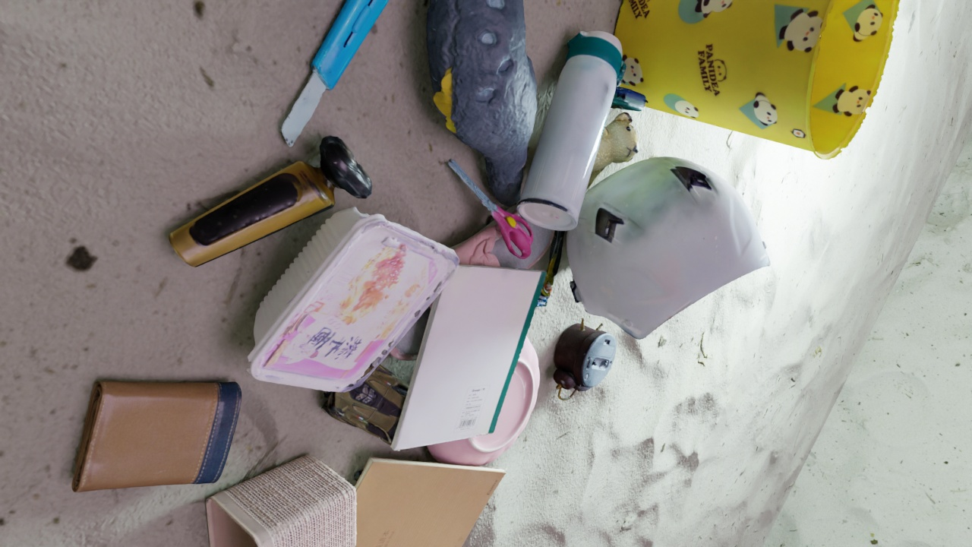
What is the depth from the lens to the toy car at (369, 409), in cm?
72.8
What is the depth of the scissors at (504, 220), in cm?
73.0
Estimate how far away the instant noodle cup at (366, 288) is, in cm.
60.7
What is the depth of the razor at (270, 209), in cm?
55.4
